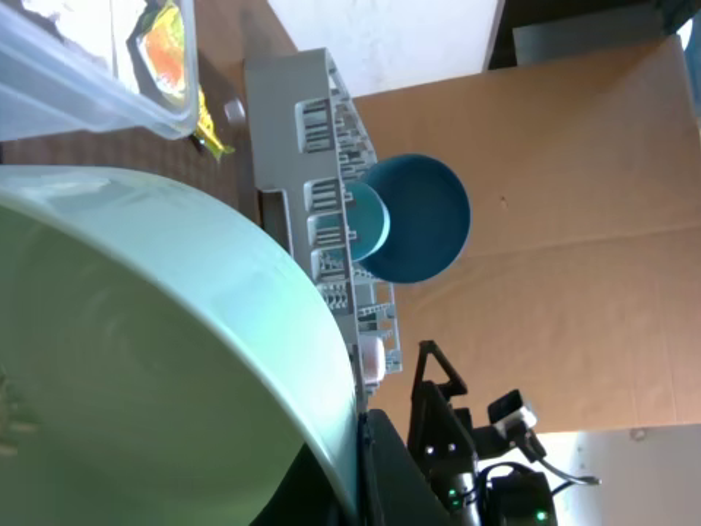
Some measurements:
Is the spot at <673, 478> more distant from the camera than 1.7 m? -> Yes.
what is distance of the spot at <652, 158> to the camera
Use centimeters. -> Approx. 101.4 cm.
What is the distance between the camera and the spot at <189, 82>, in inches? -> Approx. 7.7 in.
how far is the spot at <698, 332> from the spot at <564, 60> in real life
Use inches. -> Approx. 25.7 in.
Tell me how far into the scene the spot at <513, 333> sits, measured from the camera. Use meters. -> Approx. 1.054 m.
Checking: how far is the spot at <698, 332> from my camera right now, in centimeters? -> Approx. 98.8 cm.
